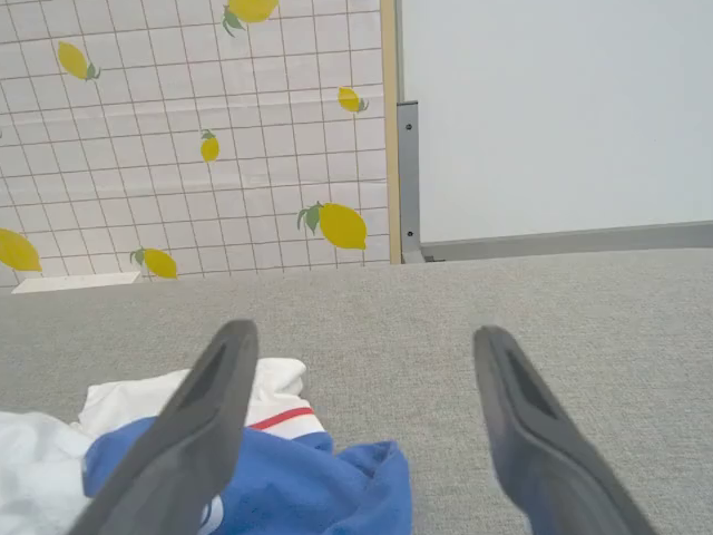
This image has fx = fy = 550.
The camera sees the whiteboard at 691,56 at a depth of 0.971 m.
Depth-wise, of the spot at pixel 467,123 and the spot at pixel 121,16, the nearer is the spot at pixel 121,16.
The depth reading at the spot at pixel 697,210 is 1.098 m.
